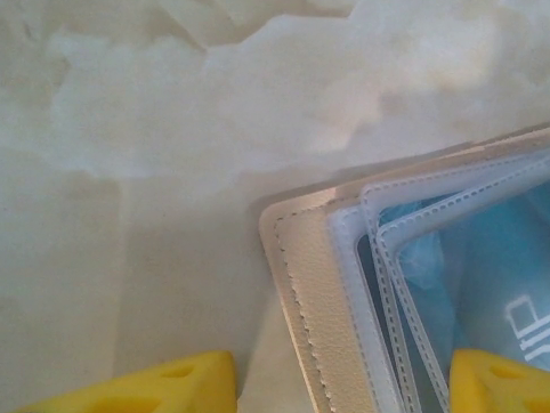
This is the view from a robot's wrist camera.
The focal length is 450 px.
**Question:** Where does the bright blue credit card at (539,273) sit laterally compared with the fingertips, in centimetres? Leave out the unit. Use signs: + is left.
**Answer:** -4.8

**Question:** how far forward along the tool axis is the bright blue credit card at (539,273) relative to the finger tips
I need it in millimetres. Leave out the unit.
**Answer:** 22

